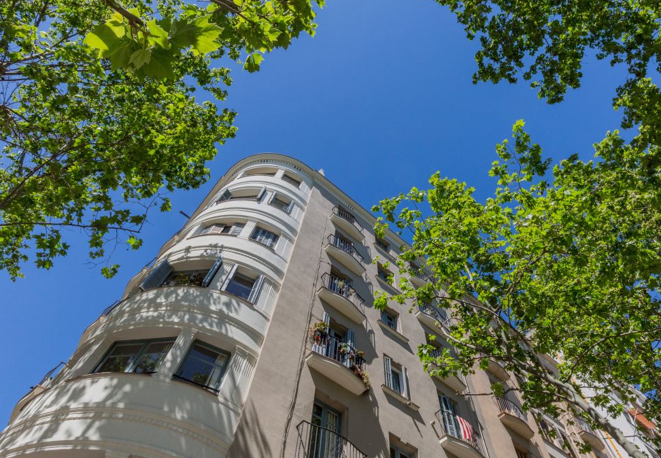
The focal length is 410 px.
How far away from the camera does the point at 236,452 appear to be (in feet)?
28.4

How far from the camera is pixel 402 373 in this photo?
49.3ft

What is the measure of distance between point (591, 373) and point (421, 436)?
5707 millimetres

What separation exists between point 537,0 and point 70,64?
12371 millimetres

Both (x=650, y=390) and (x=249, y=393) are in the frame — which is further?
(x=650, y=390)

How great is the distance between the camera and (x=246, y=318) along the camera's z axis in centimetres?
1162

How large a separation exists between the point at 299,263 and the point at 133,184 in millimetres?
5982

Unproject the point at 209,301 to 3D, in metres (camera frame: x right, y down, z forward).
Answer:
(-3.24, 1.96, 11.52)

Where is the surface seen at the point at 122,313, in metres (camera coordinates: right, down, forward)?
(-5.46, 2.24, 11.47)

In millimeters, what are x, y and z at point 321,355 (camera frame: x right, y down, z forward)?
(-197, 3578, 11676)

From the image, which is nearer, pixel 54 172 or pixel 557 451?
pixel 54 172

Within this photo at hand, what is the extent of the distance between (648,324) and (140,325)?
13383mm

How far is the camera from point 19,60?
9.31 m

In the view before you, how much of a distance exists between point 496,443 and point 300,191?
1400 centimetres

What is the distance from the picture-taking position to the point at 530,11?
11153 millimetres

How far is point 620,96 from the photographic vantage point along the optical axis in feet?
37.4

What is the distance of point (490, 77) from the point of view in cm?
1200

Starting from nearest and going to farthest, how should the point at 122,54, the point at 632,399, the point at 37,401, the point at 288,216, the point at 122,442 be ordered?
1. the point at 122,54
2. the point at 122,442
3. the point at 37,401
4. the point at 632,399
5. the point at 288,216

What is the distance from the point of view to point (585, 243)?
12059 millimetres

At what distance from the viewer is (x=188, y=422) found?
8.52 m

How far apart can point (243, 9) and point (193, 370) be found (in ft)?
26.8

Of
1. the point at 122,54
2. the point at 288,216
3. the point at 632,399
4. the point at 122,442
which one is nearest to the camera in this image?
the point at 122,54
